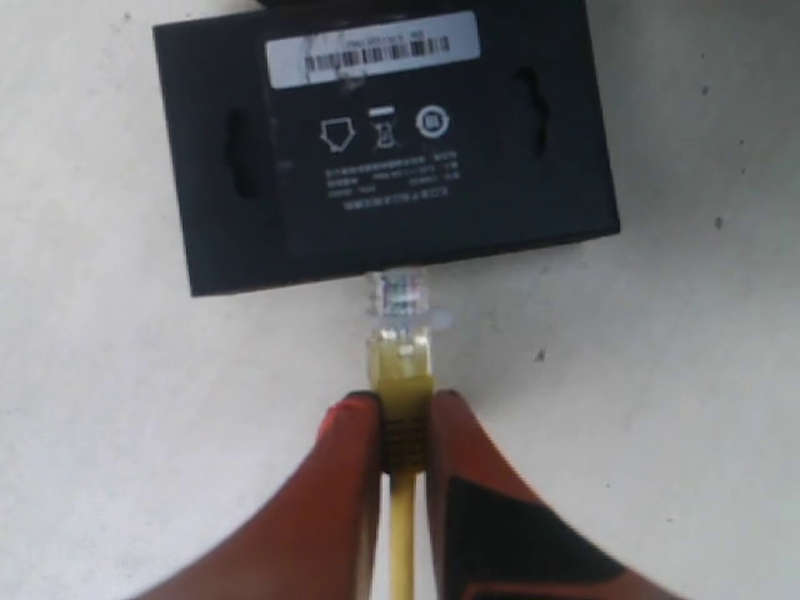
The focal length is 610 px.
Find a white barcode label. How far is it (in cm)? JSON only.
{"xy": [398, 46], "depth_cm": 10.6}
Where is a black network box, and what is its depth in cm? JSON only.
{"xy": [351, 138], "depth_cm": 10.7}
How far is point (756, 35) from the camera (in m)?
0.137
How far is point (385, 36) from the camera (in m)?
0.106
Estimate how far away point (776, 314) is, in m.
0.135
